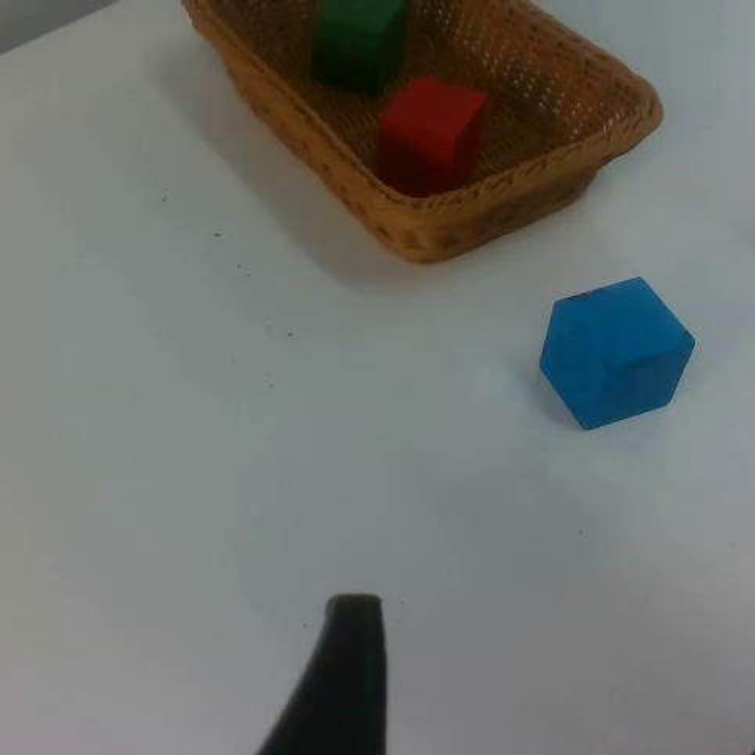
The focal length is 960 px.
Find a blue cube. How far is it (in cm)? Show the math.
Pixel: (615, 353)
Edge pixels: (544, 374), (686, 330)
Span in pixels = sqrt((686 - 544)^2 + (374 - 330)^2) = 149 px
True span: about 7.4 cm
Depth = focal length * true span / span in pixels = 960 * 7.4 / 149 = 47.7 cm
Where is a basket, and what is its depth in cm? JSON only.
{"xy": [502, 205], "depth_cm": 52.7}
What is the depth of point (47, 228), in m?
0.600
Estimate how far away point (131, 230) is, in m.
0.599
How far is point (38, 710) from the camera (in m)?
0.405
